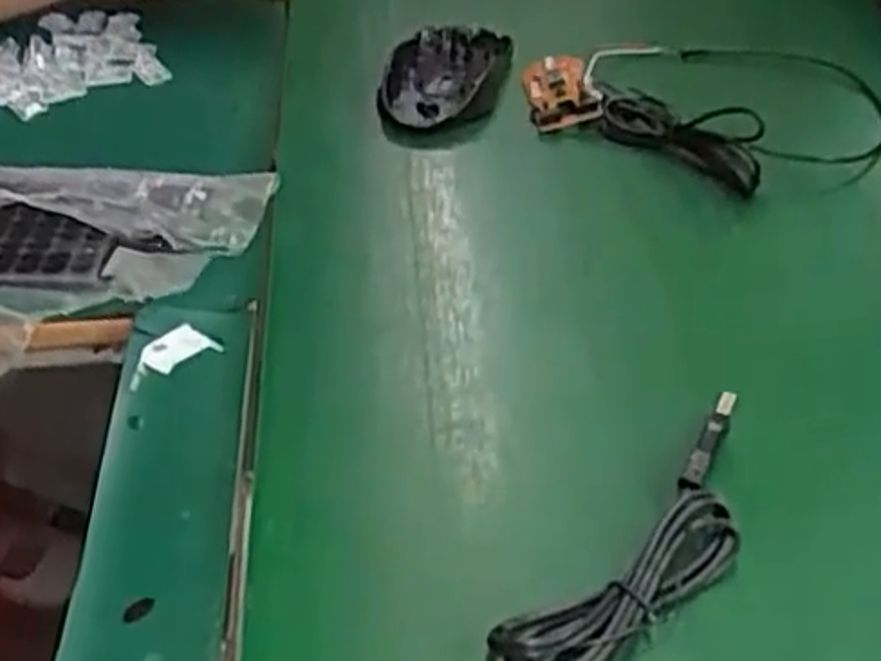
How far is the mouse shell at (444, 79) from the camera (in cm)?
66.2
